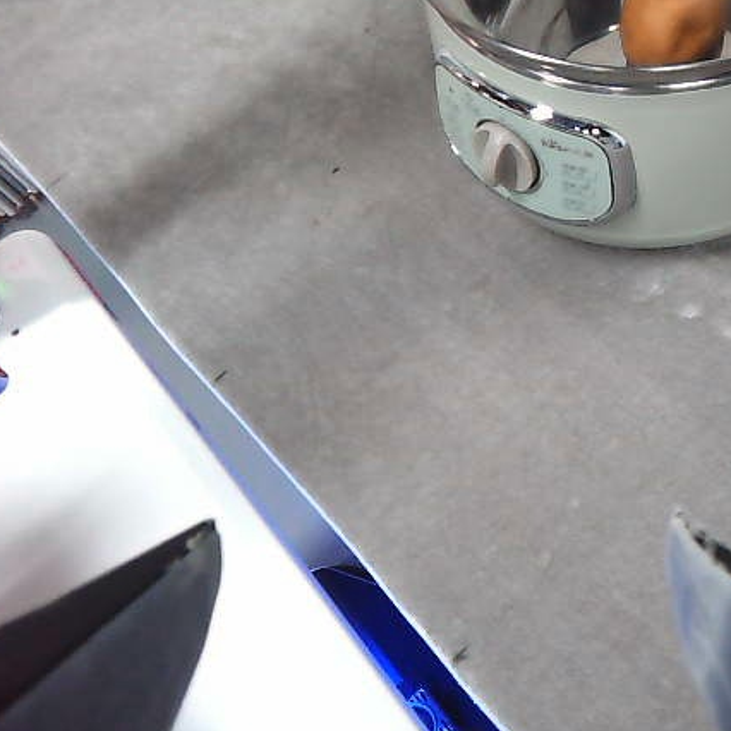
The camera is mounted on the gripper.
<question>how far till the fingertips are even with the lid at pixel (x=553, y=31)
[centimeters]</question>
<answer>42 cm.</answer>
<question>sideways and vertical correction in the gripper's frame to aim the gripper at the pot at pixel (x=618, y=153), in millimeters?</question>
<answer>73 mm to the right; 45 mm up.</answer>
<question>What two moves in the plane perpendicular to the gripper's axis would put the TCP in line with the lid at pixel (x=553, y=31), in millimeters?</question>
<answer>58 mm to the right; 105 mm up.</answer>
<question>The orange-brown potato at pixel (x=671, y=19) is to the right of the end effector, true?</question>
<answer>Yes.</answer>
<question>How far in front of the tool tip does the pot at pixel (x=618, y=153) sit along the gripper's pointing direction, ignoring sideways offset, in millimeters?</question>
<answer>265 mm.</answer>
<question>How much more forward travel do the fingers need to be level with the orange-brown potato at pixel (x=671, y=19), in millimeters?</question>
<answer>324 mm.</answer>
